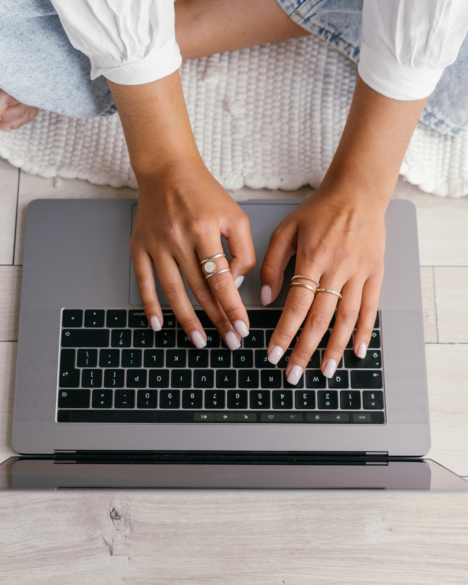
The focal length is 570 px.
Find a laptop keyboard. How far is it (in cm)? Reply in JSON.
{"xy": [204, 376], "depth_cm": 49.0}
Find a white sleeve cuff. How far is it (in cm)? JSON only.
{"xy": [139, 67], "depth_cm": 45.1}
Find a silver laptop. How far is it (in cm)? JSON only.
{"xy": [211, 384], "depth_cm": 48.8}
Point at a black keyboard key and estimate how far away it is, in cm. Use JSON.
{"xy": [85, 338], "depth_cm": 49.7}
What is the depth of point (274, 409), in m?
0.484
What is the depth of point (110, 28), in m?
0.415
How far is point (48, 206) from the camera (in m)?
0.526
